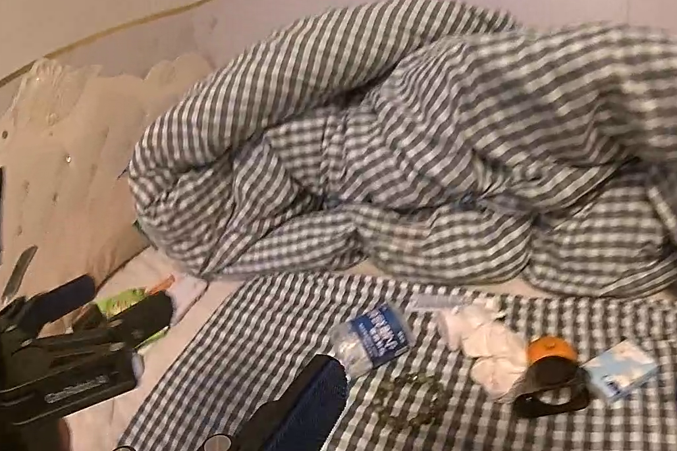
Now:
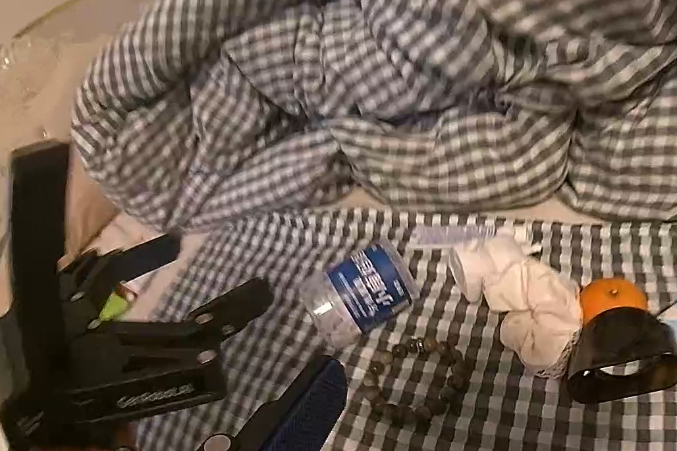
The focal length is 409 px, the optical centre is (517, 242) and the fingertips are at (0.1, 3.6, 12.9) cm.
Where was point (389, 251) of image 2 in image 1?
[394, 310]
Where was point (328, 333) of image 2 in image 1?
[347, 366]
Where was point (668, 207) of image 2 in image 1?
[600, 286]
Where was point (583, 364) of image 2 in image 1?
[526, 394]
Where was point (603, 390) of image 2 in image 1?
[541, 413]
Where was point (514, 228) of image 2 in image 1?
[486, 299]
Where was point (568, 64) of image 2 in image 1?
[528, 181]
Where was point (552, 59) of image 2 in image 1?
[516, 178]
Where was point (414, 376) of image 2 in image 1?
[409, 399]
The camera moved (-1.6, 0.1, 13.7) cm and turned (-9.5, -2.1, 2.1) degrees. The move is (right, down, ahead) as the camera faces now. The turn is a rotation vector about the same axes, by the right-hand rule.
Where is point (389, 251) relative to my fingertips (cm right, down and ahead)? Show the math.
Match in image 1: (394, 310)
Lens distortion: small
Without the rotation = (394, 310) rotated by (9.5, 2.1, -2.1) degrees = (413, 245)
Shift in x = 413 - 389 = 24 px
Pixels from centre = 413 - 517 = -104 px
Depth = (focal length × move right - pixels from centre × move ahead) / shift = (409 × (-1.6) - (-104) × 13.7) / 24 = (-654.4 - (-1424.8)) / 24 = 770.4 / 24 = 32.1 cm
Right of the camera ≈ -10.5 cm
Down from the camera ≈ 0.7 cm
From the fingertips = (right, down, depth) - fingertips = (-10.5, 0.7, 32.1) - (0.1, 3.6, 12.9) = (-10.6, -2.9, 19.2) cm
Between the fingers? no
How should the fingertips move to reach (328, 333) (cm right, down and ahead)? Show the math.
Match in image 1: (347, 366)
Lens distortion: significant, but it mostly cancels in the depth
Without the rotation = (347, 366) rotated by (9.5, 2.1, -2.1) degrees = (373, 299)
Shift in x = 373 - 328 = 45 px
Pixels from centre = 373 - 517 = -144 px
Depth = (focal length × move right - pixels from centre × move ahead) / shift = (409 × (-1.6) - (-144) × 13.7) / 45 = (-654.4 - (-1972.8)) / 45 = 1318.4 / 45 = 29.3 cm
Right of the camera ≈ -15.0 cm
Down from the camera ≈ 7.2 cm
From the fingertips = (right, down, depth) - fingertips = (-15.0, 7.2, 29.3) - (0.1, 3.6, 12.9) = (-15.1, 3.6, 16.4) cm
Between the fingers? no
